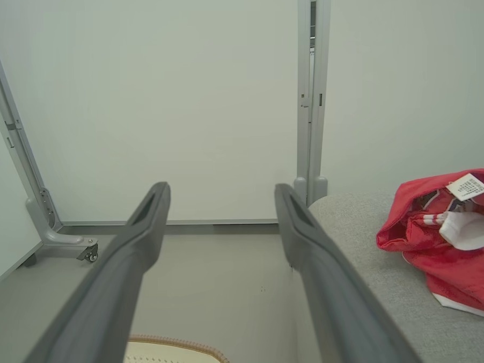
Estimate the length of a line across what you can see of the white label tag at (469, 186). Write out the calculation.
Real size ≈ 2.7 cm
Edges: (454, 195), (479, 181)
Size in the image = sqrt((479 - 454)^2 + (195 - 181)^2) = 29 px
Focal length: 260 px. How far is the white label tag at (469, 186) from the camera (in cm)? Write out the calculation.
Depth = focal length * real size / size in the image = 260 * 2.7 / 29 = 24.2 cm
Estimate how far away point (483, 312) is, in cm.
24.1
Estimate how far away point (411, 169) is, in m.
0.79
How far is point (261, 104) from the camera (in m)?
0.80
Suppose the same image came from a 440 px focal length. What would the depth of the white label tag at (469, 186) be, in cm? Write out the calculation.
Depth = focal length * real size / size in the image = 440 * 2.7 / 29 = 41.0 cm
